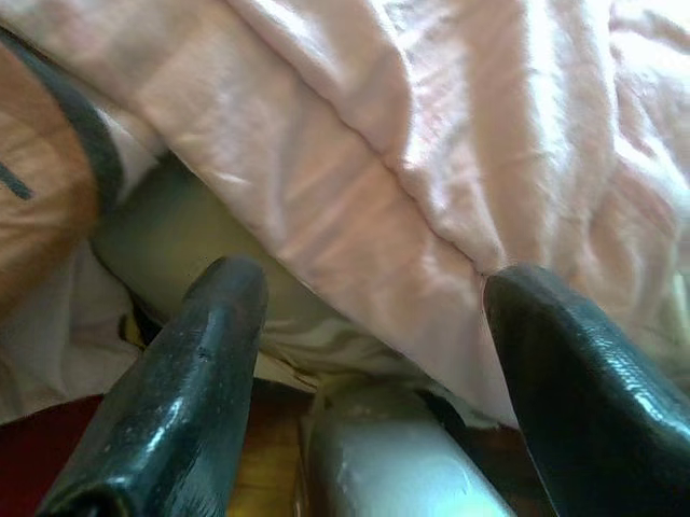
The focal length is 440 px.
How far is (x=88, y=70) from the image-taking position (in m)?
0.14

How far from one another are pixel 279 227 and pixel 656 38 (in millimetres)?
178

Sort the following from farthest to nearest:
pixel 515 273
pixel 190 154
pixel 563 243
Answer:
pixel 563 243 > pixel 190 154 > pixel 515 273

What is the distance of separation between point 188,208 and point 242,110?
0.05m

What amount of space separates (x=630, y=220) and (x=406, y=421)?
12.5 cm

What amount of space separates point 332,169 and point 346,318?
7.7 cm

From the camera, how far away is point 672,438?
0.05 m

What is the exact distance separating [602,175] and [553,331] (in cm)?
12.3

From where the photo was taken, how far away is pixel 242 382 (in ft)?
0.24

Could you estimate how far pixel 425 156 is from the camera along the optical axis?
16.6cm

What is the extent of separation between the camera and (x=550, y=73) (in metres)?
0.17

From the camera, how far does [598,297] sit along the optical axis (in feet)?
0.57

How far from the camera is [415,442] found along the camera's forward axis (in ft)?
0.60

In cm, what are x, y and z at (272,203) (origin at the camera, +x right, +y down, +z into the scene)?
(-2.7, -2.3, 16.4)

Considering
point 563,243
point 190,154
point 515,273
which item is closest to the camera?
point 515,273

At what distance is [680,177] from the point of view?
169 millimetres

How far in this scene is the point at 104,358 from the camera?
24.1cm

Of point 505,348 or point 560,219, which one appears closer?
point 505,348

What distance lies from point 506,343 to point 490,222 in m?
0.09

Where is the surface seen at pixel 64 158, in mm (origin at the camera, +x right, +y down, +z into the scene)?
(-88, -33, 137)

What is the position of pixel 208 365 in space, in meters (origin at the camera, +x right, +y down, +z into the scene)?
(-0.019, 0.014, 0.062)

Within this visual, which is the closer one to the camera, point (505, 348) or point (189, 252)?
point (505, 348)

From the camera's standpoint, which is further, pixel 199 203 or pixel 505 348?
pixel 199 203
